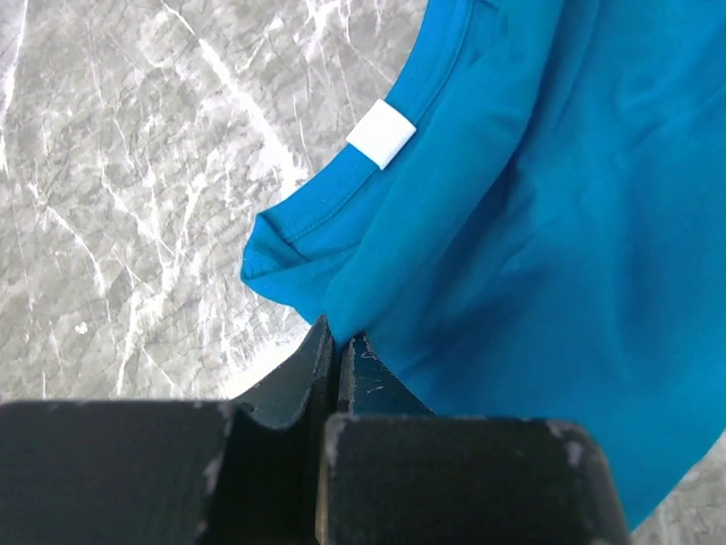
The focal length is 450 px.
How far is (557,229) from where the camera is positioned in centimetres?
18.6

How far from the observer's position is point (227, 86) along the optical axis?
0.241 meters

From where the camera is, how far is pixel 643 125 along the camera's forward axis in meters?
0.184

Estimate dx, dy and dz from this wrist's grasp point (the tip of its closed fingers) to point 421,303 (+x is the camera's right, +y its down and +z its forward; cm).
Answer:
(3.2, -0.6, 4.1)

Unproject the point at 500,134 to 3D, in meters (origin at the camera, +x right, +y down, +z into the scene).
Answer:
(0.057, -0.058, 0.182)

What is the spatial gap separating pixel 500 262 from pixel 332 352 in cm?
10.7

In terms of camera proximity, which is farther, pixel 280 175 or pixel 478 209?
pixel 280 175

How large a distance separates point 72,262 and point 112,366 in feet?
0.210

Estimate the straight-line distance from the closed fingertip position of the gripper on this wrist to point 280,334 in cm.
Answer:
8.3

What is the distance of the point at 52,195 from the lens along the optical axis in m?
0.255

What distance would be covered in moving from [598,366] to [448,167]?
99 millimetres

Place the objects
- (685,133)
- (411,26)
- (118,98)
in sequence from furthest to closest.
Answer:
(118,98) > (411,26) > (685,133)

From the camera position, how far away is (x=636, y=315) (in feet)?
0.575

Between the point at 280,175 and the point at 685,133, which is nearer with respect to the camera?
the point at 685,133

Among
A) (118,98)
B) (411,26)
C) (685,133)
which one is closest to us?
(685,133)

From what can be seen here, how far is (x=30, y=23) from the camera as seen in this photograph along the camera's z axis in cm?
26.8

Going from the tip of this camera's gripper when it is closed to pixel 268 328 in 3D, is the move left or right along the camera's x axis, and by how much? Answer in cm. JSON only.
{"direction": "left", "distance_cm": 4.1}

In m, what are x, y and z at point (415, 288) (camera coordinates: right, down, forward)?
(0.023, 0.006, 0.189)

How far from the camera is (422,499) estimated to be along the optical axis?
30mm

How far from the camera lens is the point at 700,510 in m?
0.185

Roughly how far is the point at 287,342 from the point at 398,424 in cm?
19.5

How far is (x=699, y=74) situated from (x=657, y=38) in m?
0.023

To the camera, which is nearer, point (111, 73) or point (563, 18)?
point (563, 18)

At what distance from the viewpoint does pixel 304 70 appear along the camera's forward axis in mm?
234

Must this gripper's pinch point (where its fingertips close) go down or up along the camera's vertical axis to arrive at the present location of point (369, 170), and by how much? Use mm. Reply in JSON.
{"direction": "up", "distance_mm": 68}

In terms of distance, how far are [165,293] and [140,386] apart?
51 millimetres

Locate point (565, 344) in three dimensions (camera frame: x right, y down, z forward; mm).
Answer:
(83, 28, 180)
